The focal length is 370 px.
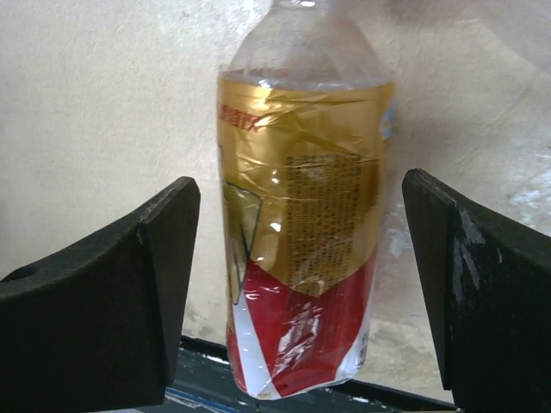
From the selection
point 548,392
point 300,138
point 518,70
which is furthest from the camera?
point 518,70

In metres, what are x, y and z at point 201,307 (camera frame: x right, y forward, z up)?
(-0.044, 0.224, -0.060)

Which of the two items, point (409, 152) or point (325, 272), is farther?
point (409, 152)

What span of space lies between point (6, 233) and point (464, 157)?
304 mm

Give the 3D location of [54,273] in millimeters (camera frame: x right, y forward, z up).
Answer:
(-41, 71, -12)

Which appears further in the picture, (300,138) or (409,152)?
(409,152)

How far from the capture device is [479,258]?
0.08m

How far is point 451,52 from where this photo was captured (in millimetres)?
159

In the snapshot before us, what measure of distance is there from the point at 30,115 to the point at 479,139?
0.888 ft

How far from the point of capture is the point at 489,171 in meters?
0.16

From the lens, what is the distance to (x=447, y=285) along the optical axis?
0.10 metres

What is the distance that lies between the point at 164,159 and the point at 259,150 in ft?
0.41

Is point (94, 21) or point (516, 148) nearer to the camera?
point (516, 148)

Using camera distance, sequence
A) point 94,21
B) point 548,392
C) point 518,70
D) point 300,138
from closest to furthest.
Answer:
point 548,392
point 300,138
point 518,70
point 94,21

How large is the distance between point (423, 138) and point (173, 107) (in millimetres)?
135

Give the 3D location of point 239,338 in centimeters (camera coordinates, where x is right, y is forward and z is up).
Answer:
(-1.2, 12.9, -4.6)

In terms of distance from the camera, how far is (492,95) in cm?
15.6

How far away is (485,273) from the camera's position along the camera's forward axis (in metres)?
0.08

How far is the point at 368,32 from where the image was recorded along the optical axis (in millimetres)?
171

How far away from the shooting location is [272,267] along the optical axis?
0.394 ft

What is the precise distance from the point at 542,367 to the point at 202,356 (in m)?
0.20

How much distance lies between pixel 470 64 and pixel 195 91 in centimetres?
13.8

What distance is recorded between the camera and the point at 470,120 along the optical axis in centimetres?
16.0
